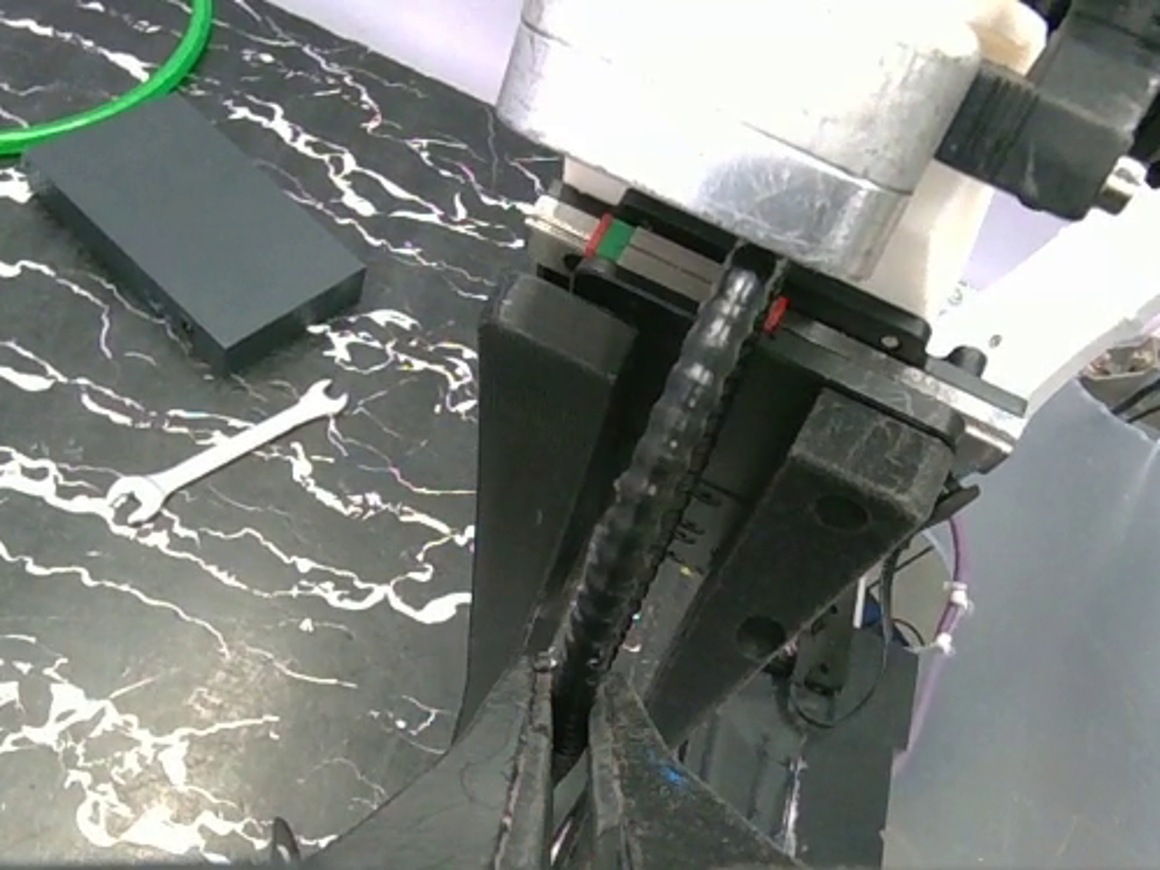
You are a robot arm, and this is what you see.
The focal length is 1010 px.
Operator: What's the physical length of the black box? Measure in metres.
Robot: 0.16 meters
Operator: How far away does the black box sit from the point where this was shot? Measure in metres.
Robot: 0.54 meters
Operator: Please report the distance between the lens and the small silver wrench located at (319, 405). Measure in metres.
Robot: 0.54 meters
